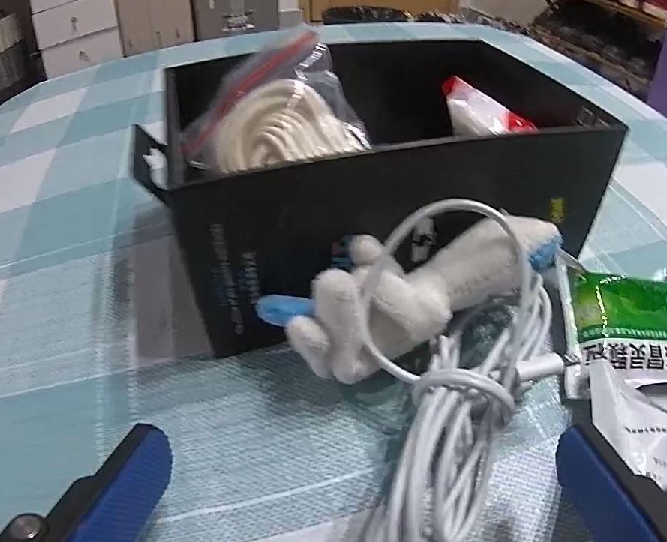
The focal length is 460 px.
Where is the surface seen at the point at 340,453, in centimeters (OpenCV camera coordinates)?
(0.2, 5.8, 13.7)

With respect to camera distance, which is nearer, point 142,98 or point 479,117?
point 479,117

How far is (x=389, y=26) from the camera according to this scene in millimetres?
520

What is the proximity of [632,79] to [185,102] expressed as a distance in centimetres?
155.7

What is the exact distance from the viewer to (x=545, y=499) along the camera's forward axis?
0.122 m

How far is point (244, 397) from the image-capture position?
15.3cm

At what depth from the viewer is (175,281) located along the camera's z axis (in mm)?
194

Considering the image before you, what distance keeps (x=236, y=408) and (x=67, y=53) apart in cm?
191.3

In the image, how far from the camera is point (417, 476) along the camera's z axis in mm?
96

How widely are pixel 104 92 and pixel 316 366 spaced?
38.4 cm

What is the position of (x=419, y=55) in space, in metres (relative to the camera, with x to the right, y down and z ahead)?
(0.045, -0.117, 0.228)

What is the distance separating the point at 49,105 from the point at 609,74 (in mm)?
1669

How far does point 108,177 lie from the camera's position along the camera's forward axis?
262 millimetres

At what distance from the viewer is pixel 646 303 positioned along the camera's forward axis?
0.162m

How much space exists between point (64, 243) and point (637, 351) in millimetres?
275

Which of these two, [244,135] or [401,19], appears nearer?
[244,135]

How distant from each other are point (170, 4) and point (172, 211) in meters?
1.812

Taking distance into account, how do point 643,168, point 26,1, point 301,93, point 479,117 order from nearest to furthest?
point 301,93 < point 479,117 < point 643,168 < point 26,1

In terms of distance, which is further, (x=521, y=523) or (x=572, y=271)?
(x=572, y=271)

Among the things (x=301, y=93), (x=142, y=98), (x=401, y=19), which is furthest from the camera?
(x=401, y=19)

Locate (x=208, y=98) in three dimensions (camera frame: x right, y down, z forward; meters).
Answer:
(-0.061, -0.084, 0.208)

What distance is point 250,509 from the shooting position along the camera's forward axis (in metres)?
0.123

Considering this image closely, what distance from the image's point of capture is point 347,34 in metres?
0.492
